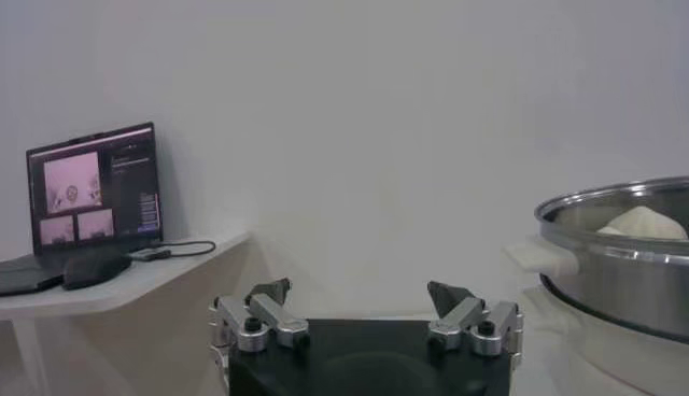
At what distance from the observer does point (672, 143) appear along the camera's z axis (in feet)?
1.80

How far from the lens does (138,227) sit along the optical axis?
2.455 feet

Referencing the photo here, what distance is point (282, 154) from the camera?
718 millimetres

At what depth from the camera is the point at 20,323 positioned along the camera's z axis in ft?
3.06

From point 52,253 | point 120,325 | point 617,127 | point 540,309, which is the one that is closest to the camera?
point 540,309

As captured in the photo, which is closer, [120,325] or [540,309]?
[540,309]

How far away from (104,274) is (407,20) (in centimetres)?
63.9

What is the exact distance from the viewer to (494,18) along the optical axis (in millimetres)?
604

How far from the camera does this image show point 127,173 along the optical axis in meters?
0.76

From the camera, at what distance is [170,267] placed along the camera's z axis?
52.2 cm

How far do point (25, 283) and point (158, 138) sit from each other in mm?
381

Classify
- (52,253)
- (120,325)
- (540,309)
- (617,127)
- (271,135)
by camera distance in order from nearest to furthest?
(540,309) → (617,127) → (271,135) → (52,253) → (120,325)

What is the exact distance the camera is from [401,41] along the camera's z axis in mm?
644

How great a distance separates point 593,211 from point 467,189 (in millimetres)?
230

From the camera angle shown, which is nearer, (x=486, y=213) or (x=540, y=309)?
(x=540, y=309)

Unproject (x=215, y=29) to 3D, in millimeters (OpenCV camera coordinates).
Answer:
(-271, -352, 730)

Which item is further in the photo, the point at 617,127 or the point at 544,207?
the point at 617,127

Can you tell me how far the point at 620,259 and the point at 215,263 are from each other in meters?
0.72

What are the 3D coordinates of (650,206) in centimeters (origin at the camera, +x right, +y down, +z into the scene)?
(36.3, 0.8, 41.7)

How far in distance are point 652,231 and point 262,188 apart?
620 millimetres

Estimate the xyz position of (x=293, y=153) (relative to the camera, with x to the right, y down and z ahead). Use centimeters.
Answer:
(-10.6, -9.3, 71.2)

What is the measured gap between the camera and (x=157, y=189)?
743 millimetres

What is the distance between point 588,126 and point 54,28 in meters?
1.15
